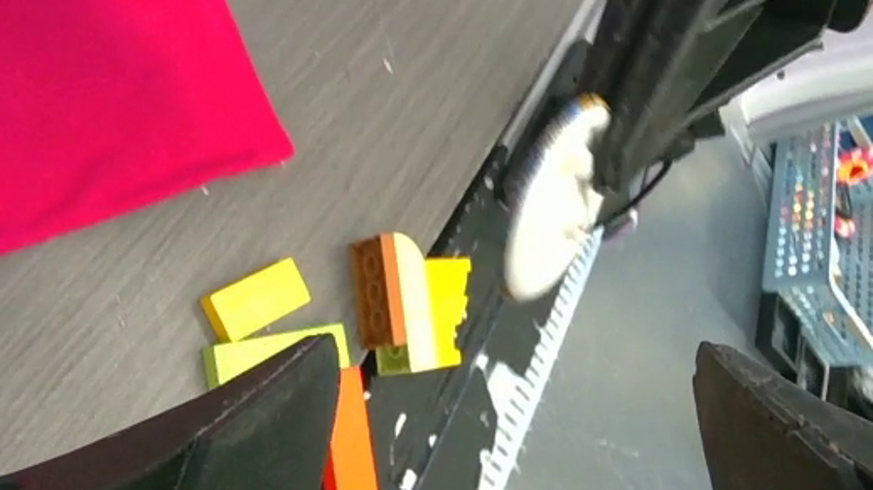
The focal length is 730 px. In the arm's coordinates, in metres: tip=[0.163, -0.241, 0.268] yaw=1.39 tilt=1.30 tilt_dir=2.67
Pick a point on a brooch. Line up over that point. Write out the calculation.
Brooch: pixel (553, 194)
Spot straight below the gripper: (100, 417)
Offset right in the picture ≈ -0.008 m, ignoring height (the point only appears right of the landing spot because of the viewpoint)
Offset up in the picture ≈ 0.025 m
Picture right, in the arm's axes = (cos(yaw), sin(yaw)) = (cos(1.39), sin(1.39)) = (0.180, 0.984)
Picture up, in the arm's axes = (-sin(yaw), cos(yaw)) = (-0.984, 0.180)
Move = offset right · picture right + offset up · picture up = -0.008 · (0.180, 0.984) + 0.025 · (-0.984, 0.180) = (-0.026, -0.003) m
New position = tip + move = (0.163, -0.241) + (-0.026, -0.003) = (0.137, -0.244) m
Distance to move = √((-0.026)² + (-0.003)²) = 0.026 m
Lined up to begin with (within 0.02 m)? 0.026 ≥ 0.02, so no
